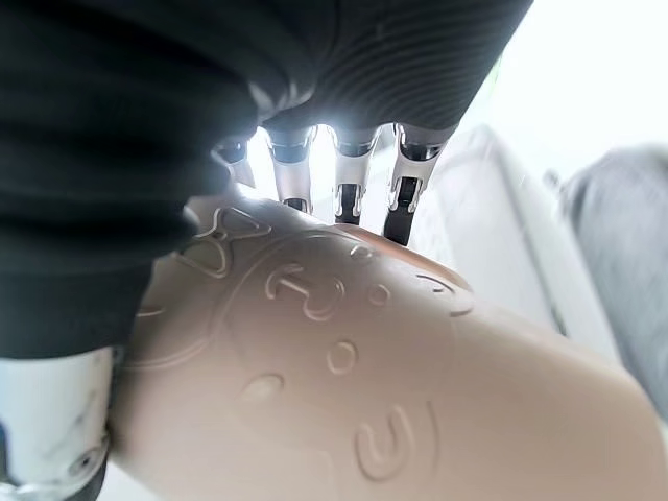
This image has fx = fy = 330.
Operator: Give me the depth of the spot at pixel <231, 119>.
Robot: 0.056 m
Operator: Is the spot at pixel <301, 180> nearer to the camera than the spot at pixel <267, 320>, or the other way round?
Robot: The spot at pixel <267, 320>
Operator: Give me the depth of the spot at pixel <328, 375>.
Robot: 0.072 m
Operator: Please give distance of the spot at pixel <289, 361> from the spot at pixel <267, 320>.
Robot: 0.011 m
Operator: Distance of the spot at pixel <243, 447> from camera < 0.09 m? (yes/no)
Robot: Yes
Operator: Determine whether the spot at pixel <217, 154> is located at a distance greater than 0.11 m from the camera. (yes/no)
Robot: No
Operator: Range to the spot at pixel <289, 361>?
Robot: 0.073 m
